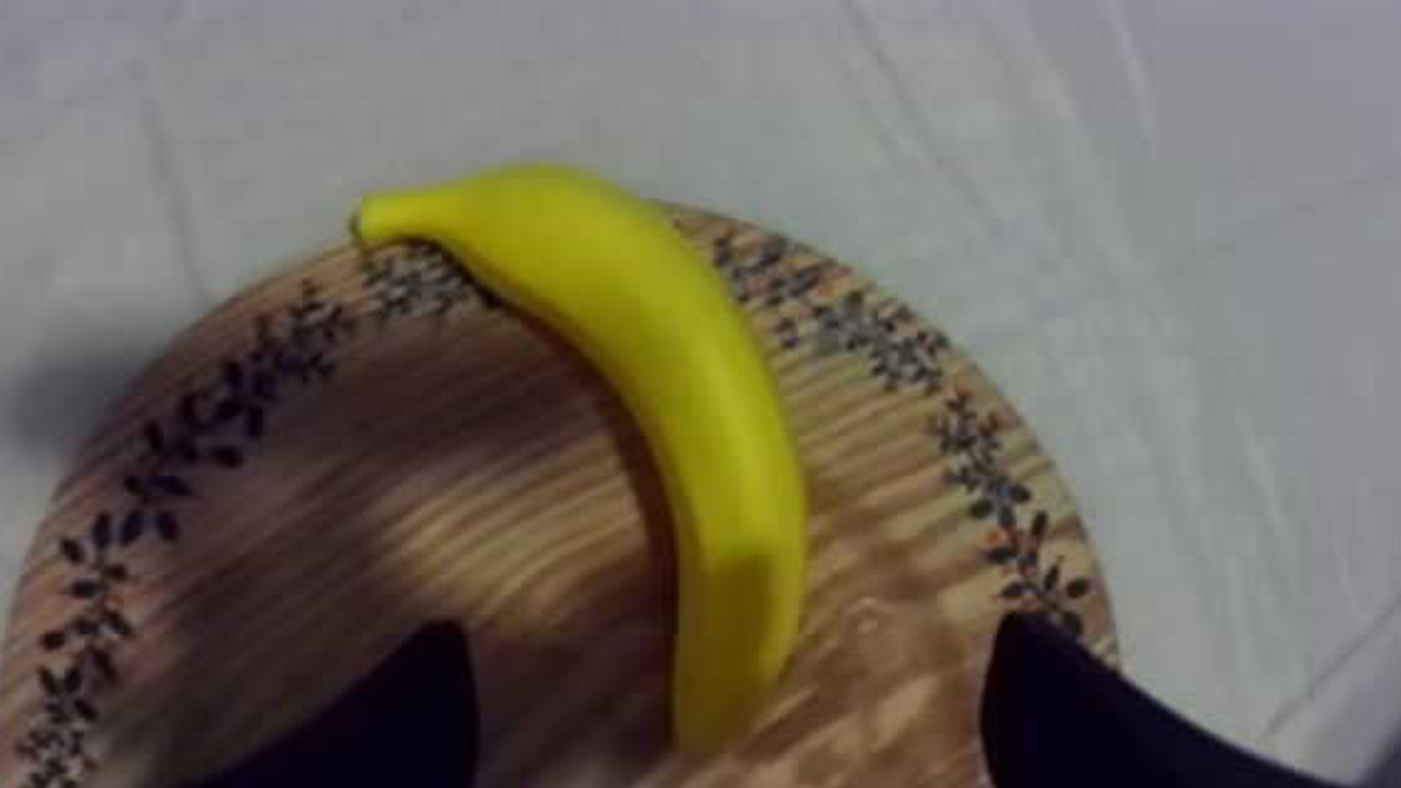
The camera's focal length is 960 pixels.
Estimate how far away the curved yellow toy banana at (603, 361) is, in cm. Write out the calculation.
Real size: about 13.6 cm
Endpoints: (483, 173), (790, 653)
Size in pixels = sqrt((790 - 483)^2 + (653 - 173)^2) = 570 px
Distance from the camera = focal length * real size / size in pixels = 960 * 13.6 / 570 = 22.9 cm
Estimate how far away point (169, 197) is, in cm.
22.3
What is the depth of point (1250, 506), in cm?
30.4
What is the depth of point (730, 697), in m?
0.231
